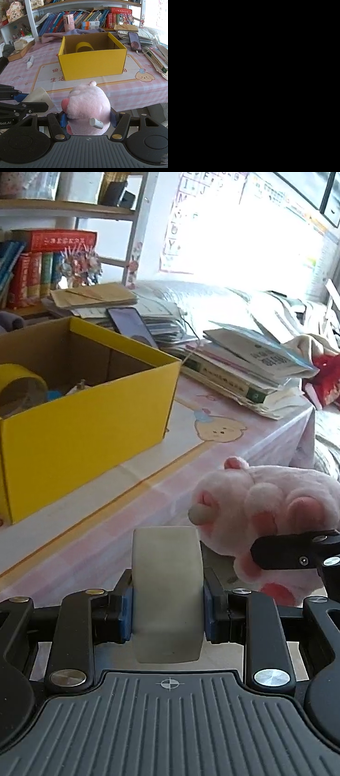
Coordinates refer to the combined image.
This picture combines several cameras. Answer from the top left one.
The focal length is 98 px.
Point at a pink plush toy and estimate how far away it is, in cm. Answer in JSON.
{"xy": [87, 106], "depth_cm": 10.7}
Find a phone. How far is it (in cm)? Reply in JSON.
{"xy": [135, 41], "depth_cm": 53.5}
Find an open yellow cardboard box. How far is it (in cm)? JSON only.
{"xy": [92, 62], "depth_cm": 34.1}
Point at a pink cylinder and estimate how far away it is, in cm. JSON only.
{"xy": [68, 23], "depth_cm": 63.8}
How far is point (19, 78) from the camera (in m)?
0.423
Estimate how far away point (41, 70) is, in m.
0.449
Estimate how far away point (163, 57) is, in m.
0.398
